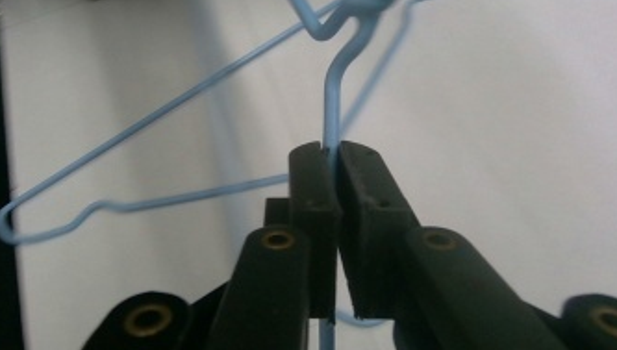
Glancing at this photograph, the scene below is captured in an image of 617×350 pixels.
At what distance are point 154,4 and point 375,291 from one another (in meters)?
0.321

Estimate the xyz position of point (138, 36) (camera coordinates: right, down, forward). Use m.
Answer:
(-0.135, -0.110, 0.310)

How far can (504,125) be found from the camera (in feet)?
0.874

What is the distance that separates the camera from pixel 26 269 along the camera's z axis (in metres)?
0.260

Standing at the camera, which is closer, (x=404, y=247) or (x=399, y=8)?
(x=404, y=247)

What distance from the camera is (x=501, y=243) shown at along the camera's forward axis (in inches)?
9.60

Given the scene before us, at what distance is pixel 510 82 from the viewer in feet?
0.903

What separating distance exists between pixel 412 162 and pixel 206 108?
148 millimetres

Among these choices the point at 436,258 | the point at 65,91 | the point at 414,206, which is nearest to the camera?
the point at 436,258

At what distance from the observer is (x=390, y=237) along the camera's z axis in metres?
0.077

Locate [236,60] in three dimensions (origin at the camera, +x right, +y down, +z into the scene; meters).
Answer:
(-0.054, -0.086, 0.296)

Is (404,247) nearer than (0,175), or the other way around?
(404,247)

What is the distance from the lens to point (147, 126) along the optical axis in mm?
285

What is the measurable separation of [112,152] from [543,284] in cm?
28.8

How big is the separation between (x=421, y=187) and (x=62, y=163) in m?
0.249

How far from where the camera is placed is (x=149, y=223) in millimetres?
263

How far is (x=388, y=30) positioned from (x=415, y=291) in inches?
10.40

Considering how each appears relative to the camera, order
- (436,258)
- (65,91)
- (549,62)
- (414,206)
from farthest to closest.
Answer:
(65,91)
(549,62)
(414,206)
(436,258)

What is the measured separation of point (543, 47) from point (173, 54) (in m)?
0.269

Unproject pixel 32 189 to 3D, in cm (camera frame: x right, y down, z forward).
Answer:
(-19.5, 1.1, 27.6)

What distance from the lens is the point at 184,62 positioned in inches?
11.79

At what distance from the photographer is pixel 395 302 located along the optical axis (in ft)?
0.252

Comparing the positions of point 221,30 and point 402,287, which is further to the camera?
point 221,30
